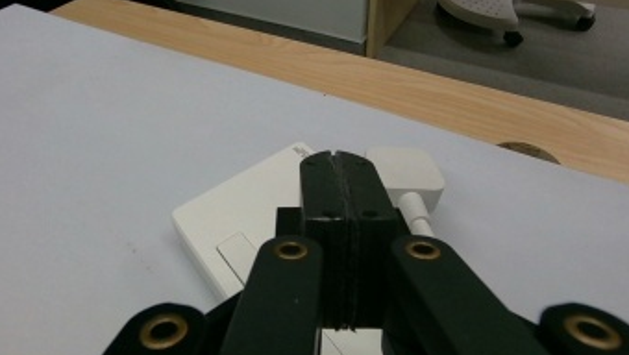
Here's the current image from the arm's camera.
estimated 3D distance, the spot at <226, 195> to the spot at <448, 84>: 0.2 metres.
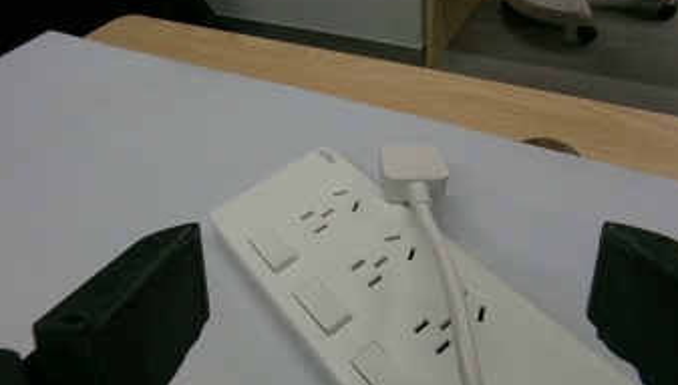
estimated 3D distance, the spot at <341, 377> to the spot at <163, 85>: 0.3 metres.
